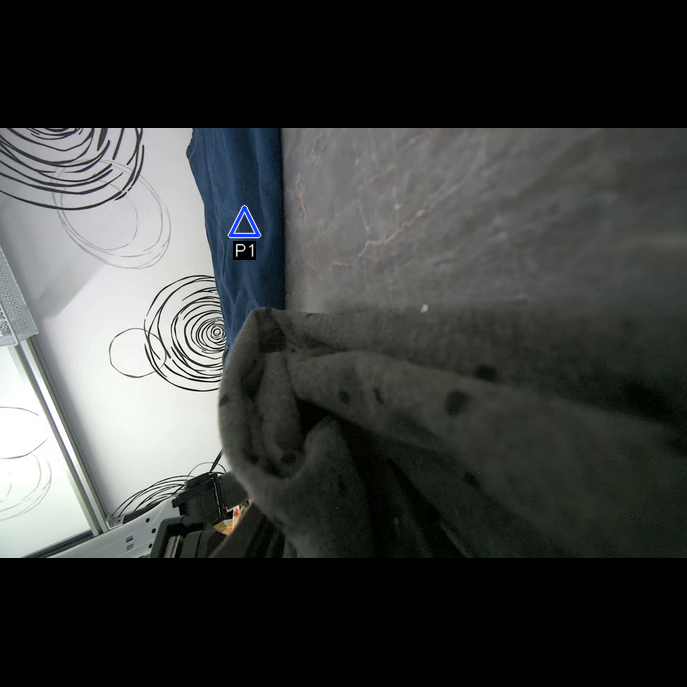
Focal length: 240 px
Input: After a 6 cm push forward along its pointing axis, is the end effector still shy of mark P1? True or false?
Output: true
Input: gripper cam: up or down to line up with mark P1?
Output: up
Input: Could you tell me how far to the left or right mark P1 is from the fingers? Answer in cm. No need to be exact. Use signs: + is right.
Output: -7
